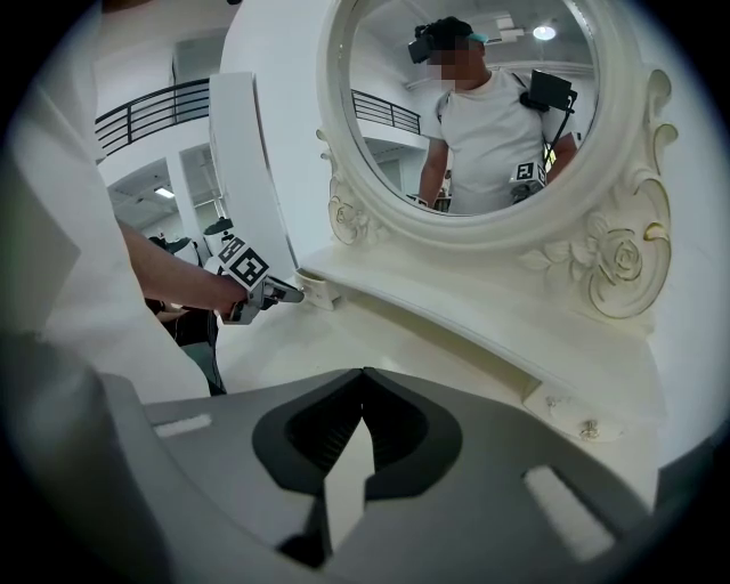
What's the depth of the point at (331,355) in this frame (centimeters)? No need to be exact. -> Around 30 cm.
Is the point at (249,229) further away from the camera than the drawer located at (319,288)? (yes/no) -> yes
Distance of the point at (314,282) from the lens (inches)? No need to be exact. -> Roughly 16 in from the viewpoint.
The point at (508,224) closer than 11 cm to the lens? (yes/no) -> no
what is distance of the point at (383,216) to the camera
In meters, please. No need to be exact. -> It's 0.33 m away.
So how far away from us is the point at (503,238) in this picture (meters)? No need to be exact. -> Roughly 0.19 m.
